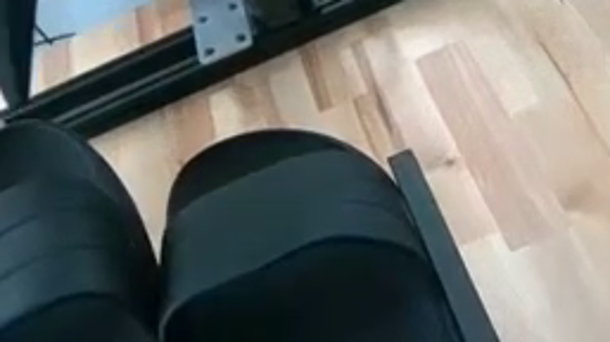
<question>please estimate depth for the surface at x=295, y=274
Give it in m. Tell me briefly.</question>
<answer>It's roughly 0.269 metres from the lens.</answer>
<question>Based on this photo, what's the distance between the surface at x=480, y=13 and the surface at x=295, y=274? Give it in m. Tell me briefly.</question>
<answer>About 0.424 metres, straight-line.</answer>
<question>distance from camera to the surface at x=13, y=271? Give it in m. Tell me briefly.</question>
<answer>Maybe 0.290 metres.</answer>
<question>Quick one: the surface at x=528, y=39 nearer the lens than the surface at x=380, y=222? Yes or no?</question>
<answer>No</answer>
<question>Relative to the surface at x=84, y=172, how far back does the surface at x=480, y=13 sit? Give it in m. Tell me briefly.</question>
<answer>0.292 metres behind.</answer>
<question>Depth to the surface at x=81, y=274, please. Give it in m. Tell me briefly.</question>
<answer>The surface at x=81, y=274 sits about 0.288 metres away.</answer>
